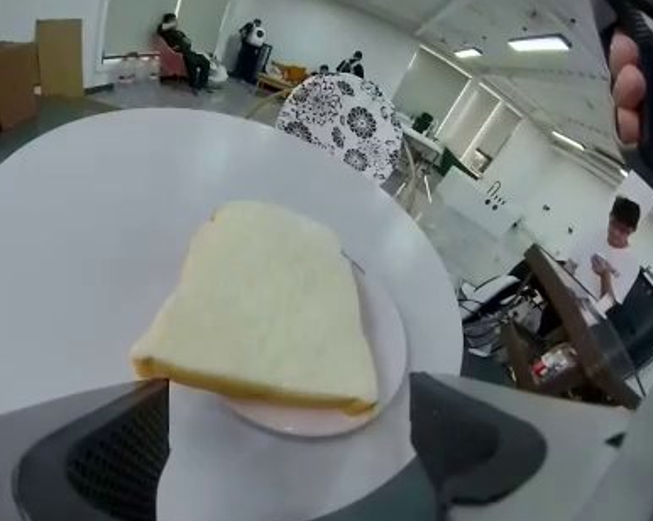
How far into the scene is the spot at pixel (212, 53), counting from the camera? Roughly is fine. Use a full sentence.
Looking through the camera, the spot at pixel (212, 53) is about 4.3 meters away.
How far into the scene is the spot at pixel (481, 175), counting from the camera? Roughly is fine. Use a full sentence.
Looking through the camera, the spot at pixel (481, 175) is about 6.3 meters away.
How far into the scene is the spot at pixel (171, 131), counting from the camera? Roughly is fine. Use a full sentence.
Looking through the camera, the spot at pixel (171, 131) is about 0.3 meters away.
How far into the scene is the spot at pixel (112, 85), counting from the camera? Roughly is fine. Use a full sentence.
Looking through the camera, the spot at pixel (112, 85) is about 2.3 meters away.
